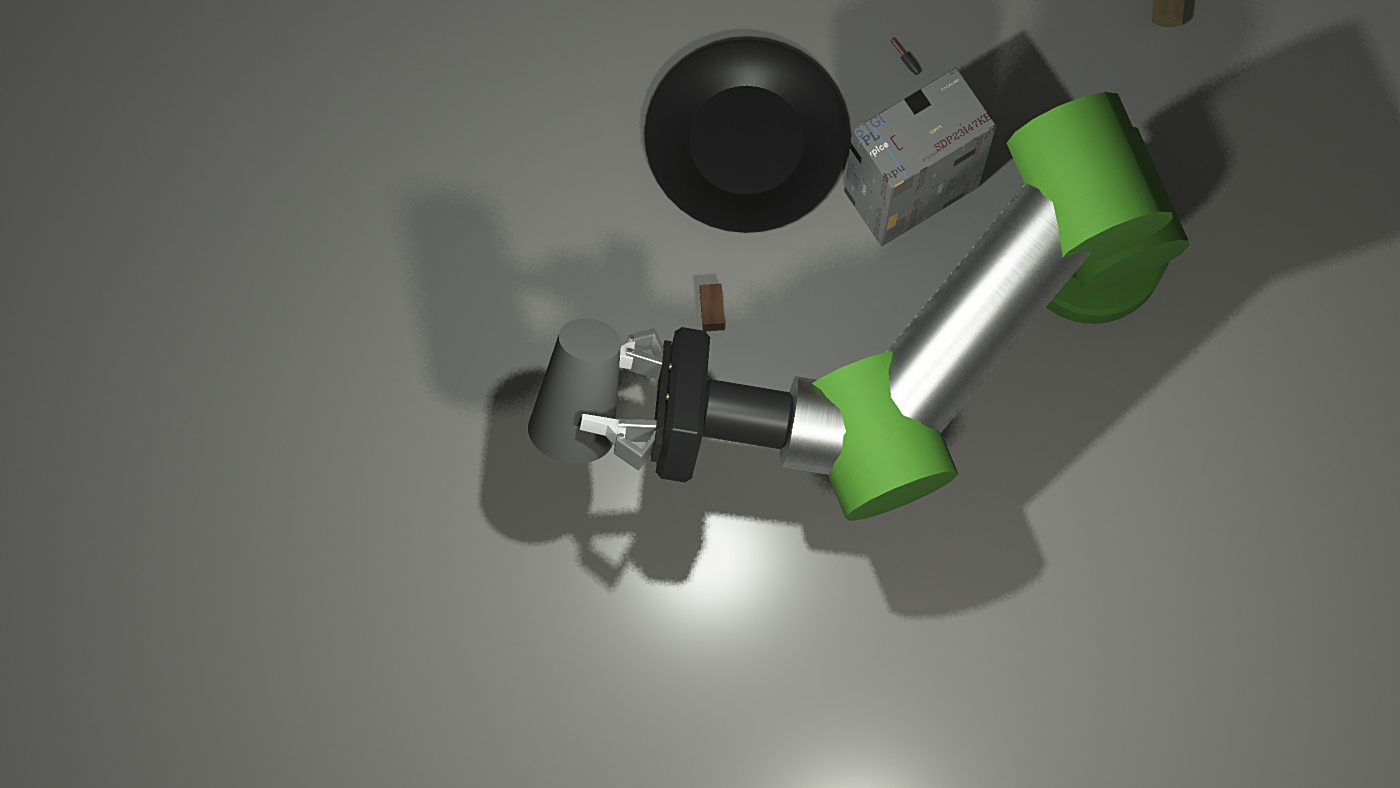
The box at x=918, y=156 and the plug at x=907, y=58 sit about 21 cm from each other.
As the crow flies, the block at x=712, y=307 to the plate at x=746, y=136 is 16 cm.
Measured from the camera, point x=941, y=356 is 214 cm away.
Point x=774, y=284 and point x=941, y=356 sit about 29 cm from each other.
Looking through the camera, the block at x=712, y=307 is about 237 cm away.
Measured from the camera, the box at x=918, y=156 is 225 cm away.
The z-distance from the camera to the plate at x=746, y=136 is 242 cm.
